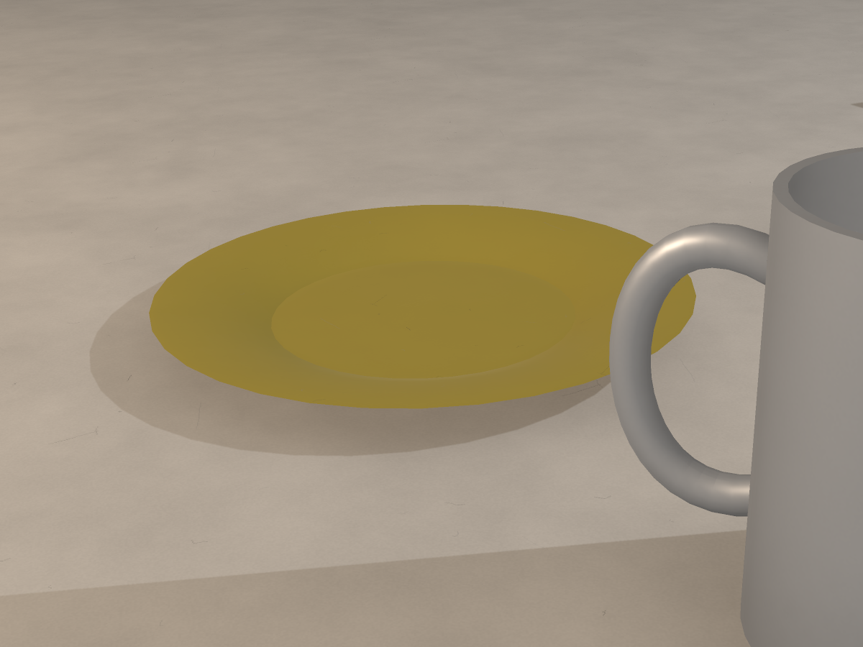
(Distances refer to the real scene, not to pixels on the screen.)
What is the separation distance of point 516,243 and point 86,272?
7.04 inches

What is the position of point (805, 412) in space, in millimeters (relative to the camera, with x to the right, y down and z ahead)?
(74, 17, 248)

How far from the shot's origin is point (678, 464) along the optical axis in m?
0.299

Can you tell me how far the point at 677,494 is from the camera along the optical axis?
0.990ft

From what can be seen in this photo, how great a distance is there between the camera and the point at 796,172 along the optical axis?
265mm

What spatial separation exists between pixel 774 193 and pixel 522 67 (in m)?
0.638

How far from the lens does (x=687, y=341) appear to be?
44.0 cm

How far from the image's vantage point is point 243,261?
49.5cm

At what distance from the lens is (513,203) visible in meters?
0.592

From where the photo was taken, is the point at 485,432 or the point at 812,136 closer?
the point at 485,432

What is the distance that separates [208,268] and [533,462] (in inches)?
6.99

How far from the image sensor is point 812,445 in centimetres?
24.8

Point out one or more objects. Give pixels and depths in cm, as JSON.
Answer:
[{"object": "plate", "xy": [408, 306], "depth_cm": 46.7}]

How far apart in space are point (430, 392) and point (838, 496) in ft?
0.519

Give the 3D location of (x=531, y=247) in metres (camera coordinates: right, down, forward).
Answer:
(0.040, -0.031, 0.507)

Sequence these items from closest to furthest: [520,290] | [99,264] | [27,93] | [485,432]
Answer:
[485,432] < [520,290] < [99,264] < [27,93]

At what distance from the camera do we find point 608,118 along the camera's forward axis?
73.3cm

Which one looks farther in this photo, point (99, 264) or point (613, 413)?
point (99, 264)
